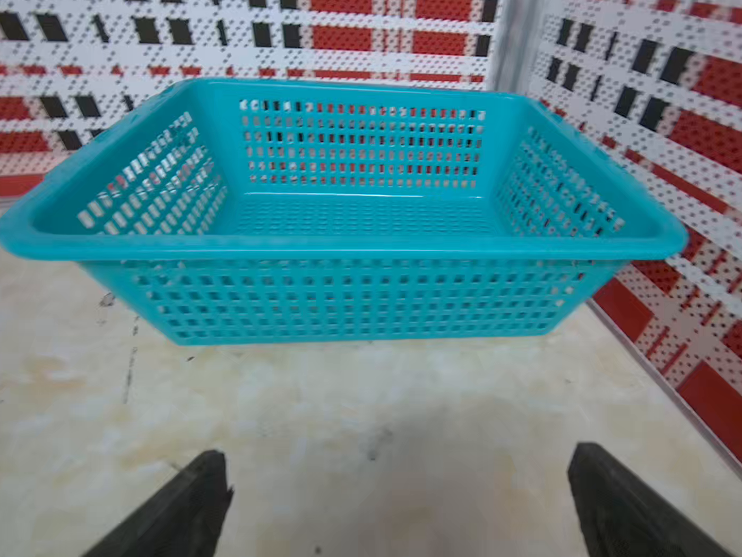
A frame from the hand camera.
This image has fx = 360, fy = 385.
(1) How long is the teal basket physically? In centimetres, please.
Solution: ~35.3cm
